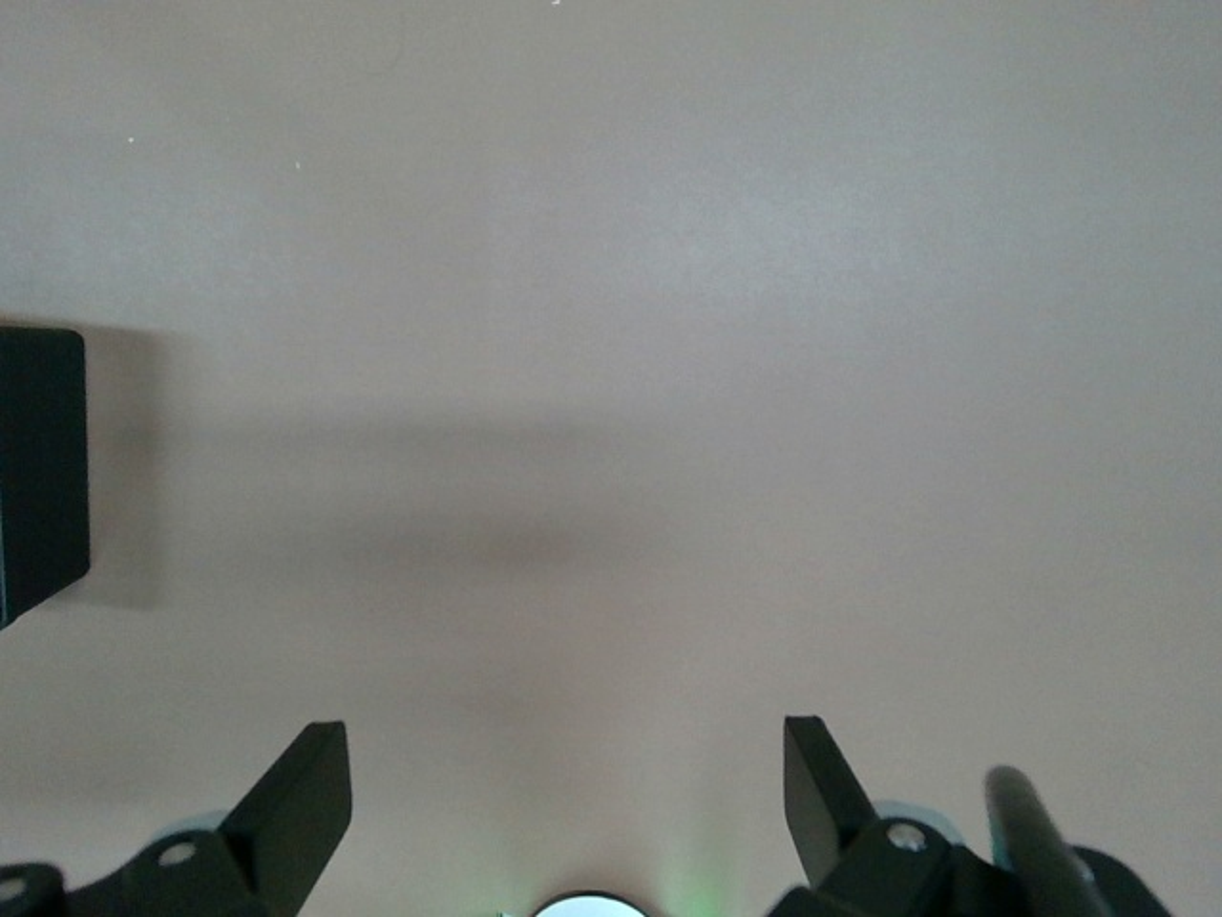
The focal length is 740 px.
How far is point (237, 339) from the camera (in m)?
0.62
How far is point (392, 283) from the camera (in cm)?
61.0
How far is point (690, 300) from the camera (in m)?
0.60
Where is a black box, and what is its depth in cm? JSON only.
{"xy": [44, 447], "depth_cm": 58.2}
